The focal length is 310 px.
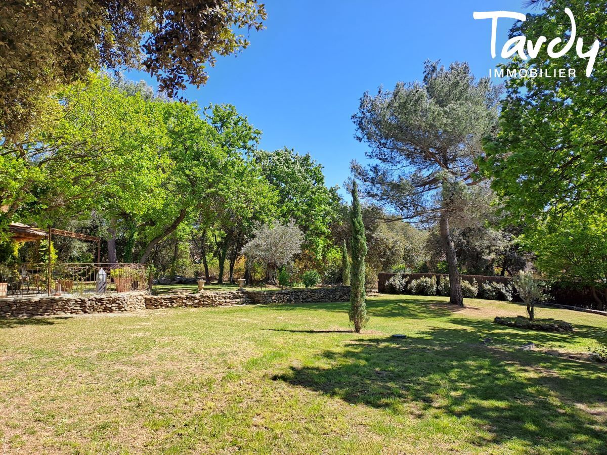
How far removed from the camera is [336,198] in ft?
94.8

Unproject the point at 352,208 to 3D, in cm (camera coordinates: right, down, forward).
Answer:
(161, -64, 1022)

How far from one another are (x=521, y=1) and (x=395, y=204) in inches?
481

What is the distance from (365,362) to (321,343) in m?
1.84

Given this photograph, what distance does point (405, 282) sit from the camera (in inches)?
986

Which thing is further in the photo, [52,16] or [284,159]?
[284,159]

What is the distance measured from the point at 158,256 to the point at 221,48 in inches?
1268

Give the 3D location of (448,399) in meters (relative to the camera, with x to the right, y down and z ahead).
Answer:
(2.21, 2.61, 4.70)

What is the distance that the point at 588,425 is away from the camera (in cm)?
396

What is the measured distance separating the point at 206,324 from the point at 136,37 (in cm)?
849

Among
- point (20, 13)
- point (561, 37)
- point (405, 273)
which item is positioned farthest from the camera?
point (405, 273)

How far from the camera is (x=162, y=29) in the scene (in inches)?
153

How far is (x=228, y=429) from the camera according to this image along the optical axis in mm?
3678

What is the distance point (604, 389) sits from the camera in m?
5.35

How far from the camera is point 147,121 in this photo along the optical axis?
1401cm

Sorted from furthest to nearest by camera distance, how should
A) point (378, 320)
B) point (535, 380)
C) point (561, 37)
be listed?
point (378, 320)
point (561, 37)
point (535, 380)

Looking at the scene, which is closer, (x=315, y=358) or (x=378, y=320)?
(x=315, y=358)

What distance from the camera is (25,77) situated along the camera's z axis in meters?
4.64

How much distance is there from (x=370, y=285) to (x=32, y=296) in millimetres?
22161

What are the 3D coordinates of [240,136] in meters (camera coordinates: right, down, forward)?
(-4.35, -6.30, 21.39)

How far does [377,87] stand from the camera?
65.1ft

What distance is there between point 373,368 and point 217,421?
331 centimetres

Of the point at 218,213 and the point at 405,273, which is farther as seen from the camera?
the point at 405,273
